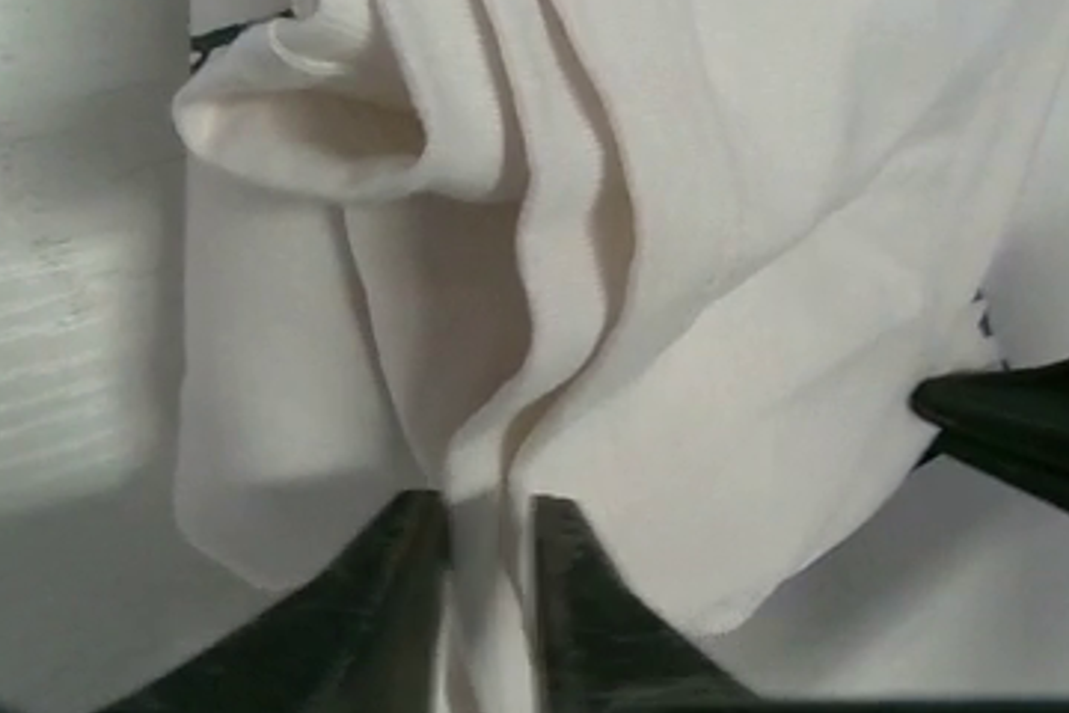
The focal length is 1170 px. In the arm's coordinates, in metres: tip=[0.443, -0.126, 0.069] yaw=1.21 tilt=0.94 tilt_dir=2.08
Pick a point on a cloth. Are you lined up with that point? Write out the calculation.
Cloth: pixel (726, 114)
Where the gripper would land, going straight down: (277, 442)
Gap right in the image ≈ 0.028 m
Gap up in the image ≈ 0.051 m
Image right, in the arm's axes = (cos(yaw), sin(yaw)) = (cos(1.21), sin(1.21)) = (0.353, 0.936)
Image up, in the arm's axes = (-sin(yaw), cos(yaw)) = (-0.936, 0.353)
Move = gap right × image right + gap up × image up = 0.028 × (0.353, 0.936) + 0.051 × (-0.936, 0.353) = (-0.038, 0.044) m
Goal = tip + move = (0.443, -0.126) + (-0.038, 0.044) = (0.405, -0.082) m
Length of the move = √((-0.038)² + 0.044²) = 0.058 m
Lined up (within 0.02 m)? 0.058 ≥ 0.02, so no
